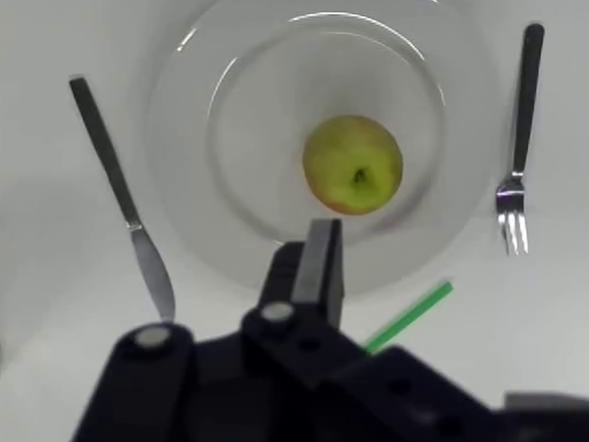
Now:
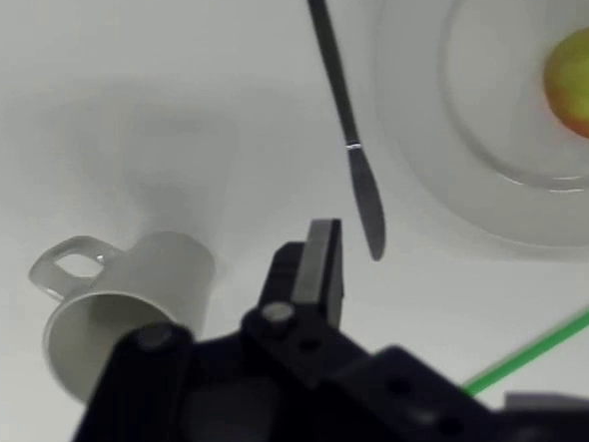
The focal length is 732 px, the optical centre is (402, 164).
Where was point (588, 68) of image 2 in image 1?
[335, 160]
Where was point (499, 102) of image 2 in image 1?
[268, 179]
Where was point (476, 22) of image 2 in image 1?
[240, 112]
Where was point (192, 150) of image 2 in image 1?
out of view
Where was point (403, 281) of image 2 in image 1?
hidden
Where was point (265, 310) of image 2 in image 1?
on the gripper
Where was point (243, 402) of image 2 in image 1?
on the gripper
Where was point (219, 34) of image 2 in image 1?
out of view
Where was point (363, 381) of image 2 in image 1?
on the gripper
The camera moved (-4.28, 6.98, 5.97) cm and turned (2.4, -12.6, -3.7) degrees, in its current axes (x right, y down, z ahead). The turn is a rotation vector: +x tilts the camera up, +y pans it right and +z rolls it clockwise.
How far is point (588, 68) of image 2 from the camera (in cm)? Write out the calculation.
In image 1: (335, 160)
Lens distortion: small
Without the rotation = (335, 160) rotated by (-2.4, 12.6, 3.7) degrees = (496, 192)
Shift in y = 192 - 68 = 124 px
Pixels from centre = 192 - 164 = 28 px
Depth = (focal length * move down - pixels from centre * move ahead) / shift = (732 * 6.98 - 28 * 5.97) / 124 = (5109.36 - 167.16) / 124 = 4942.2 / 124 = 39.9 cm
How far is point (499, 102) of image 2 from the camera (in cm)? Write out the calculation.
In image 1: (268, 179)
Lens distortion: small
Without the rotation = (268, 179) rotated by (-2.4, 12.6, 3.7) degrees = (429, 206)
Shift in y = 206 - 102 = 104 px
Pixels from centre = 206 - 164 = 42 px
Depth = (focal length * move down - pixels from centre * move ahead) / shift = (732 * 6.98 - 42 * 5.97) / 104 = (5109.36 - 250.74) / 104 = 4858.62 / 104 = 46.7 cm
